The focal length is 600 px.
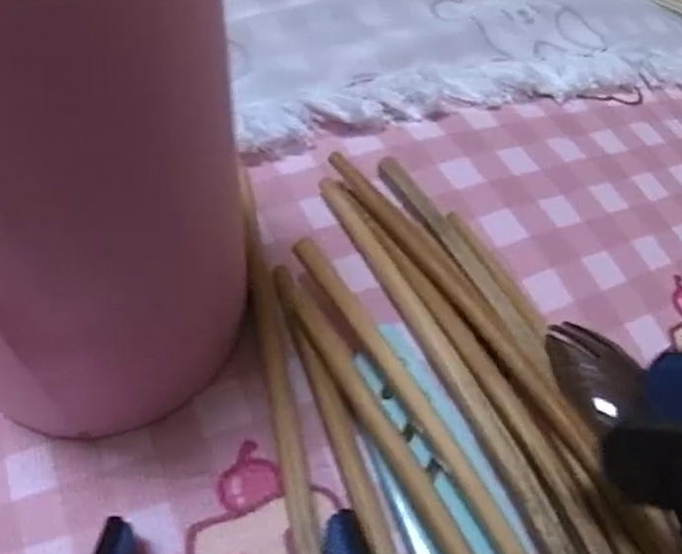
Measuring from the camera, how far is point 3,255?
77 millimetres

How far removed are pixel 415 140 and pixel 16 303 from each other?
147 mm

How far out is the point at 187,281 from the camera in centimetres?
11.1

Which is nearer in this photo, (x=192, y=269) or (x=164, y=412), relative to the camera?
(x=192, y=269)

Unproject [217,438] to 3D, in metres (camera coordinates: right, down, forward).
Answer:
(-0.028, 0.037, 0.132)

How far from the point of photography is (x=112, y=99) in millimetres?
72

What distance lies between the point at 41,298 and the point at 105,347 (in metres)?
0.020

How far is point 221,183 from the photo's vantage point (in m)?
0.109

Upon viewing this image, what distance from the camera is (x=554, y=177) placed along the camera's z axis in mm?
196

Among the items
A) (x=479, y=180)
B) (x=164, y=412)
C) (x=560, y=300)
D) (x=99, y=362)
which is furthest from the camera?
(x=479, y=180)

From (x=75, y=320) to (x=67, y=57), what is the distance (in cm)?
4.8

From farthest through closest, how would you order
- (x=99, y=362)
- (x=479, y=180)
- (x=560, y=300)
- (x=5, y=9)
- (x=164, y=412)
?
(x=479, y=180) → (x=560, y=300) → (x=164, y=412) → (x=99, y=362) → (x=5, y=9)

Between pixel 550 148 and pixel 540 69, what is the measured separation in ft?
0.154

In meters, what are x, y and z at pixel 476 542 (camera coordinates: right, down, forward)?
(0.031, 0.055, 0.119)

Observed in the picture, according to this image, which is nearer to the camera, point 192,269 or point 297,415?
point 192,269

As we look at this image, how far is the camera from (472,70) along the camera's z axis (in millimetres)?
225

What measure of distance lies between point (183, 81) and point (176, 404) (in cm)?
7.9

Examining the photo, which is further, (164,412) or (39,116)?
(164,412)

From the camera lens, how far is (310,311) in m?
0.152

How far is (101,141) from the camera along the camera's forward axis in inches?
2.93

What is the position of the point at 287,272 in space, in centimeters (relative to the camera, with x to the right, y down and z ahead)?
(-1.4, -0.1, 16.0)

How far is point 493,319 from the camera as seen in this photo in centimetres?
15.4
